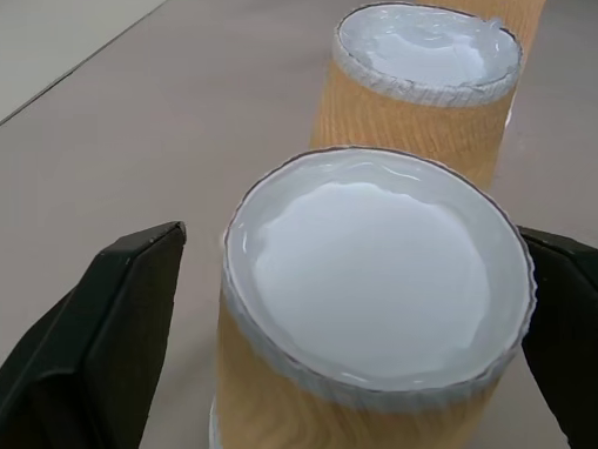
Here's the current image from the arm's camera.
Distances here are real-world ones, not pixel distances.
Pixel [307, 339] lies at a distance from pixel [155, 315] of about 2.9 centimetres.
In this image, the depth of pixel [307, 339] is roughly 7.0 centimetres.
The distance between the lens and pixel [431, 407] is 6.6 centimetres.
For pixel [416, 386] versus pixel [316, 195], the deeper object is pixel [316, 195].
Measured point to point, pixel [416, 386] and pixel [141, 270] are 4.6 centimetres apart.
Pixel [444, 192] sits 9.0 centimetres from the camera.
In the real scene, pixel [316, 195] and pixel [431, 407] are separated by 4.2 centimetres, point to point.
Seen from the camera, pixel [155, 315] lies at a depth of 8.2 centimetres.
